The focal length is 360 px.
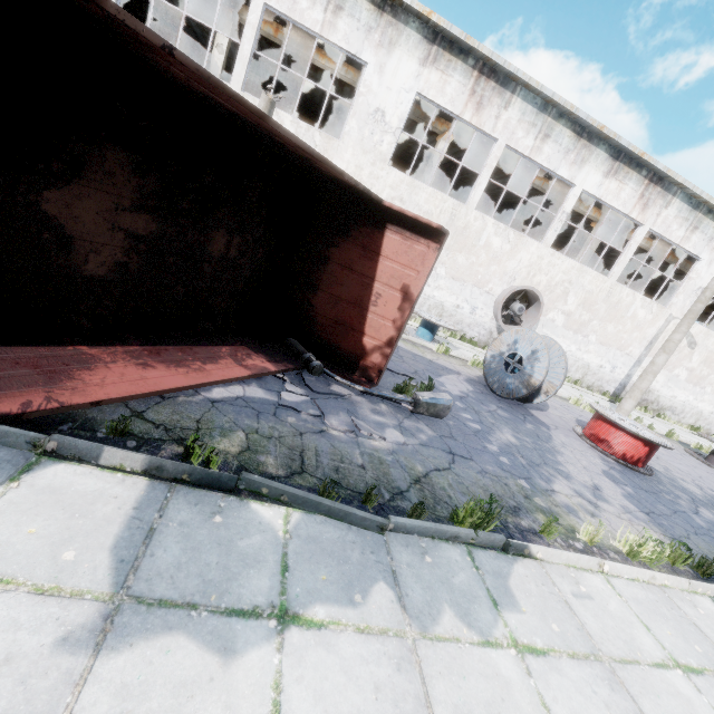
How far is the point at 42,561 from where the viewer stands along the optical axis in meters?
2.16

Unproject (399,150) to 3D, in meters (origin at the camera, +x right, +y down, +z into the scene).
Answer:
(3.44, -16.58, 28.61)

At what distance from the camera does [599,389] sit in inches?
763

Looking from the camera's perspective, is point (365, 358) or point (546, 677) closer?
point (546, 677)

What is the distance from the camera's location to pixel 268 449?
4000 millimetres

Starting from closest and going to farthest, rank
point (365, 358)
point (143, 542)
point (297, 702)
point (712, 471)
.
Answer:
1. point (297, 702)
2. point (143, 542)
3. point (365, 358)
4. point (712, 471)

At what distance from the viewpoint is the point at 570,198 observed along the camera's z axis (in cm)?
1535

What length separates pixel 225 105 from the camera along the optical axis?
136 inches

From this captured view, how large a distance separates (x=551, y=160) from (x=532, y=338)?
9.57 m

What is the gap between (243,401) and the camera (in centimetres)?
470

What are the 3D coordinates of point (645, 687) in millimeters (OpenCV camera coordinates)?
(2499, 2867, 3094)

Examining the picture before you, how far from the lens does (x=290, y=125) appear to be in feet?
42.5

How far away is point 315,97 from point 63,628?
30.6 metres

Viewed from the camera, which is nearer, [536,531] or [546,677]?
[546,677]

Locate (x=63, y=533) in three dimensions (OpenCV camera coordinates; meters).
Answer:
(-1.94, 1.16, 2.35)

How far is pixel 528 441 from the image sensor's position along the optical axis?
25.6 feet

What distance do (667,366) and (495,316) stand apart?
36.4 ft

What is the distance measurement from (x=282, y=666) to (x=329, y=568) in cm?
80

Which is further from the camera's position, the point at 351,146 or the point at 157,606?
the point at 351,146

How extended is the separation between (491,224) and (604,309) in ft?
24.9

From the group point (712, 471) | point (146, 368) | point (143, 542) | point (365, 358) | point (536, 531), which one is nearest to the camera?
point (143, 542)

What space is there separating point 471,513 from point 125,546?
3.38 m

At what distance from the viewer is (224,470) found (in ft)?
11.3
